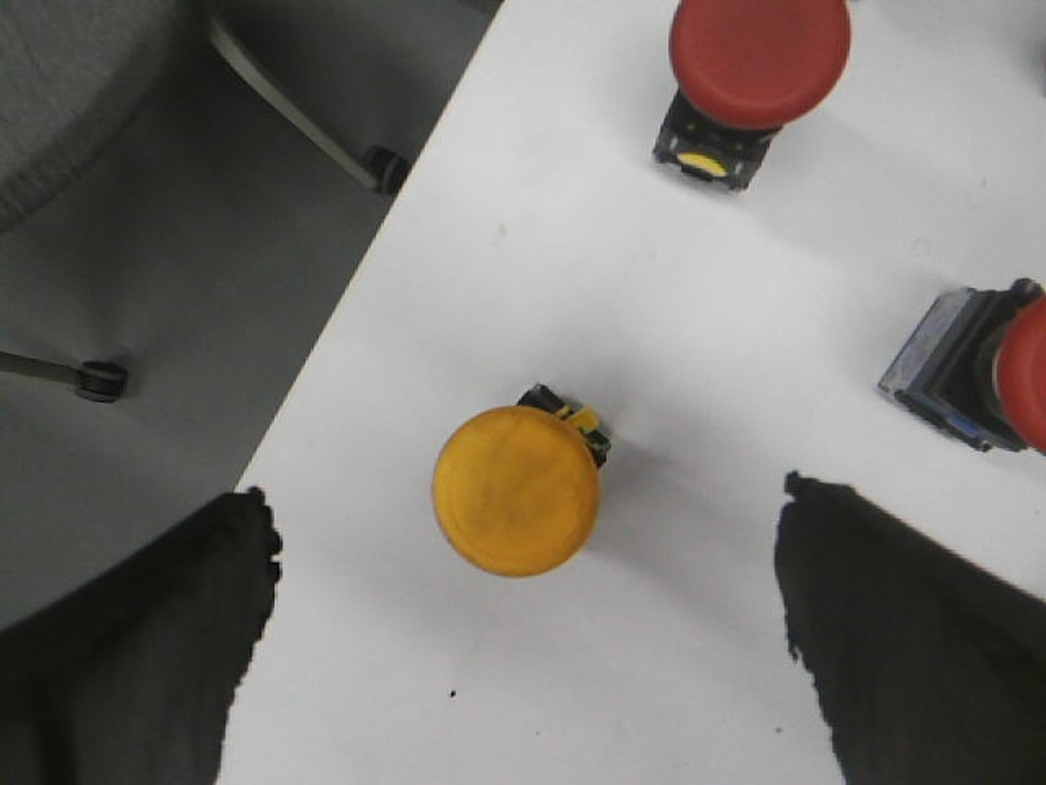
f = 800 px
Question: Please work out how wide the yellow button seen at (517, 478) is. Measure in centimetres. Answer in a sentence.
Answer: The width of the yellow button seen at (517, 478) is 3.7 cm.

